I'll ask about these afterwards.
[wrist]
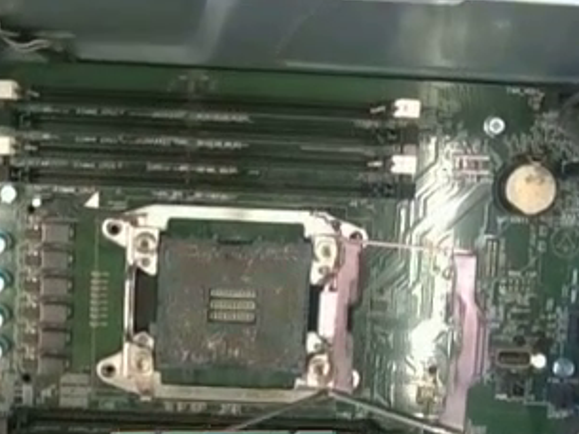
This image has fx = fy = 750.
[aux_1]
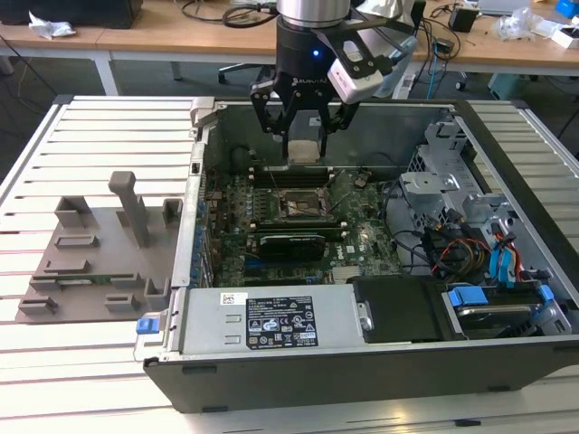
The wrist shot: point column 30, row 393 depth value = 0.284 m.
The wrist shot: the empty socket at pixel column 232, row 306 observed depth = 0.294 m.
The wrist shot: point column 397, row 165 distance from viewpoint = 0.288 m.
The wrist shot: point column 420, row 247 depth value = 0.308 m.
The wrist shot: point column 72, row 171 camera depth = 0.283 m.
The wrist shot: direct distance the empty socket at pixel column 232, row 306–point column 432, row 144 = 0.101 m.
